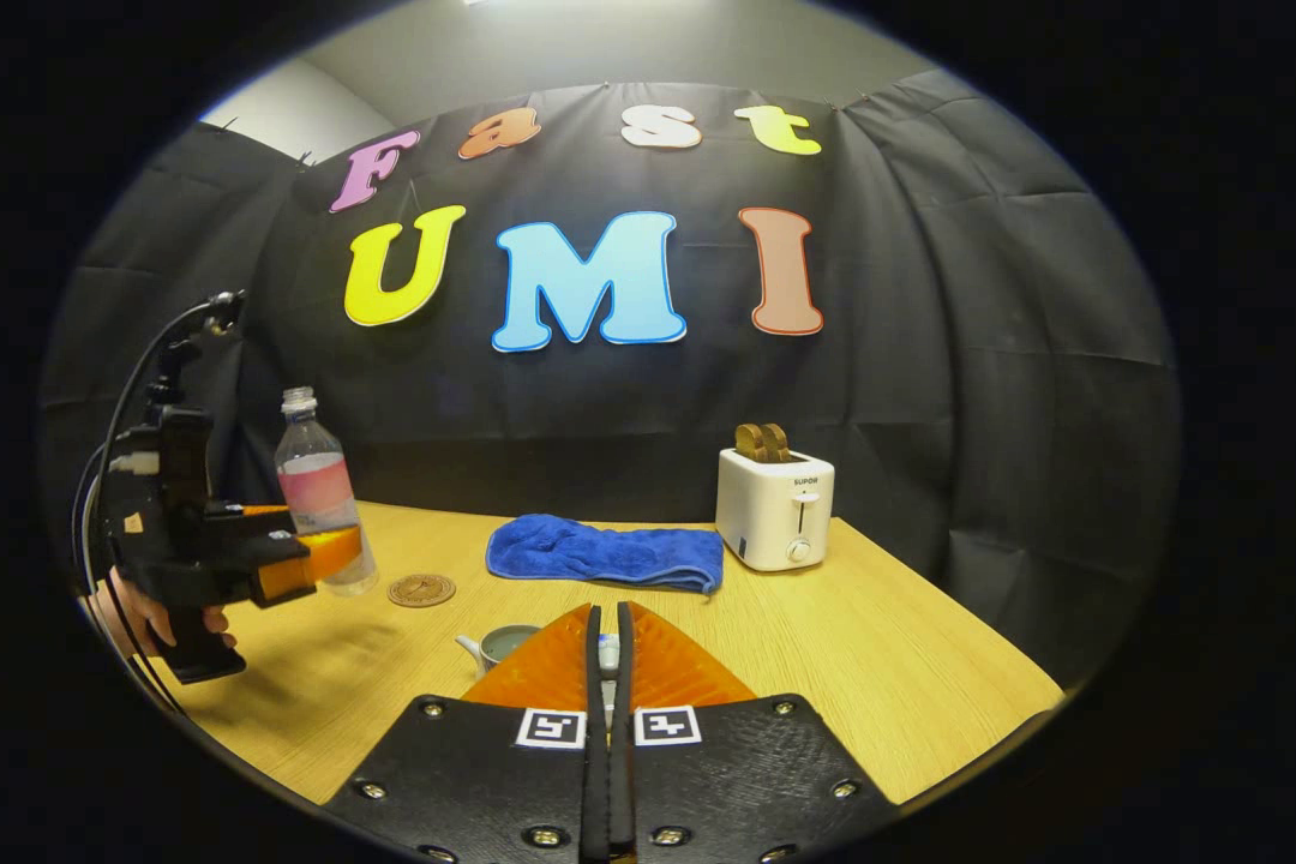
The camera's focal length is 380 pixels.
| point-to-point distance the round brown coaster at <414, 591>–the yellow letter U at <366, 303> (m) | 0.678 |
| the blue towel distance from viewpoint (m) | 0.524 |
